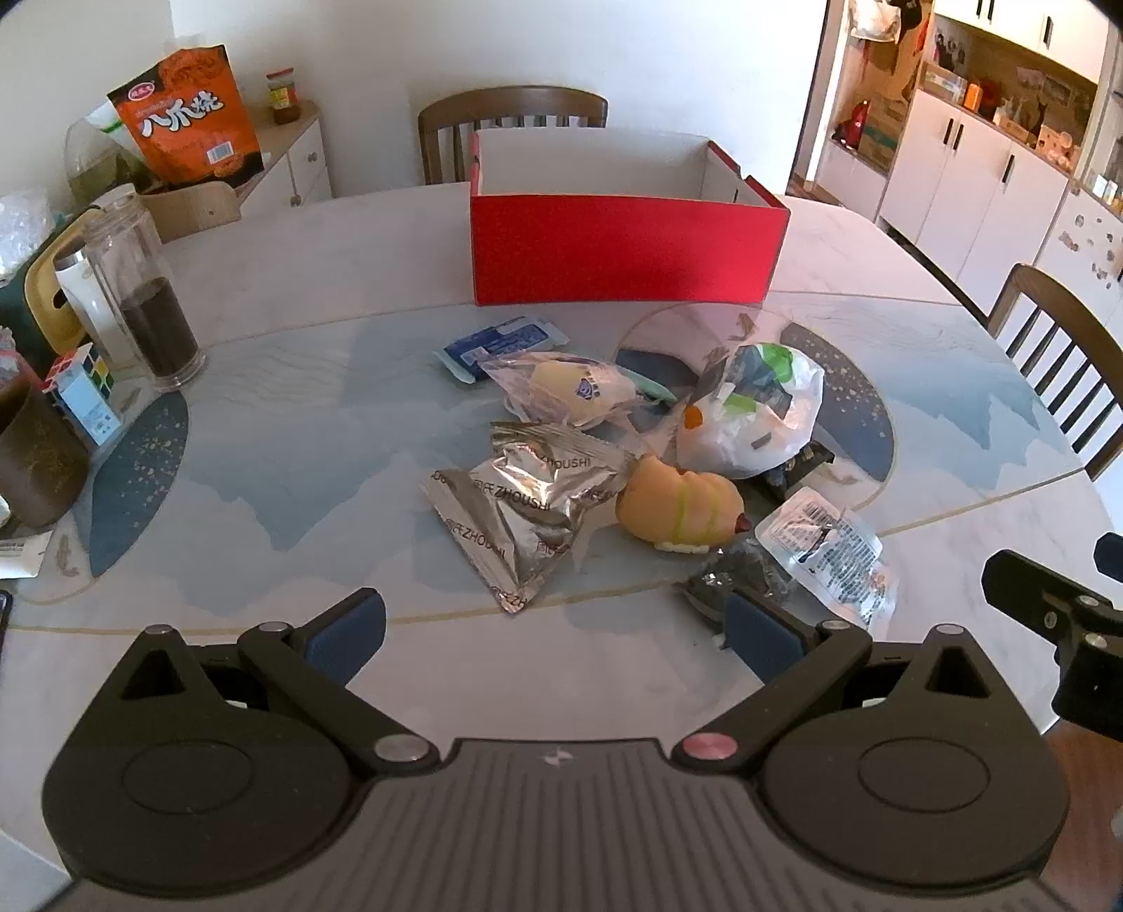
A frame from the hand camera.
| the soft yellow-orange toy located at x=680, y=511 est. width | 4.5 centimetres. |
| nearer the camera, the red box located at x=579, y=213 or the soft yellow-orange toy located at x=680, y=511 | The soft yellow-orange toy. |
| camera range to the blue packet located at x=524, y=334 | 40.6 centimetres. |
